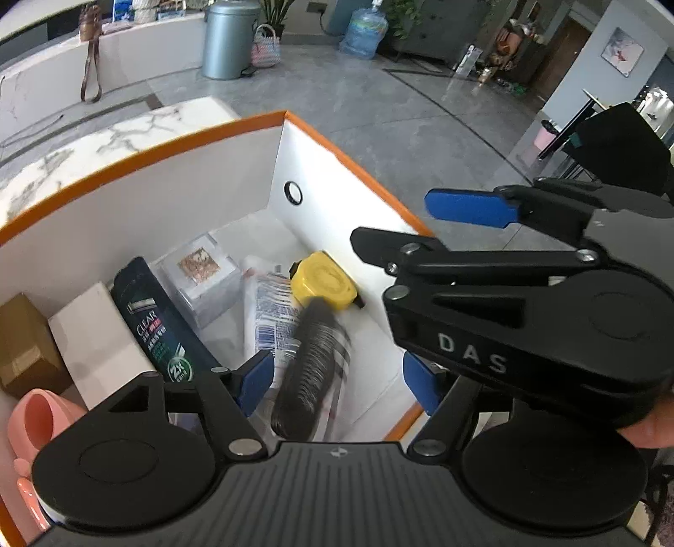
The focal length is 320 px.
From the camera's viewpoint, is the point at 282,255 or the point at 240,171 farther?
the point at 282,255

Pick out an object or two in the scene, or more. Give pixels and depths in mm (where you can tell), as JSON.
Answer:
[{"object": "plaid case", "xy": [341, 358]}, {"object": "yellow tape measure", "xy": [324, 282], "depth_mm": 244}, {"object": "orange box", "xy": [139, 157], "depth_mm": 156}]

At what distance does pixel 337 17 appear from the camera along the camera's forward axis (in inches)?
65.66

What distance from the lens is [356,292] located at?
0.255m

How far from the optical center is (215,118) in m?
0.384

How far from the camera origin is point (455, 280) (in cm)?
8.9

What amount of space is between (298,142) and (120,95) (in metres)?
1.463

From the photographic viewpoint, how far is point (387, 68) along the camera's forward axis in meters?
1.957

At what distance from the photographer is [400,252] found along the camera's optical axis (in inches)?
4.33

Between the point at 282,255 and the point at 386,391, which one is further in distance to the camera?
the point at 282,255

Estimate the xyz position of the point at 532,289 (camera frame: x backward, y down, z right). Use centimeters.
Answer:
(-6.7, 0.2, 4.7)

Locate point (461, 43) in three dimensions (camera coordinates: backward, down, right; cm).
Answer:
(-213.3, -221.6, 113.8)

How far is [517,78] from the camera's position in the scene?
3103mm

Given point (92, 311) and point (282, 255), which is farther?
point (282, 255)

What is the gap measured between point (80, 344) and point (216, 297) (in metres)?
0.111

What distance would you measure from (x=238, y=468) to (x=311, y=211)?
0.239 meters

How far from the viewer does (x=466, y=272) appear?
0.086 metres

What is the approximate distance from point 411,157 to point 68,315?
1325 mm
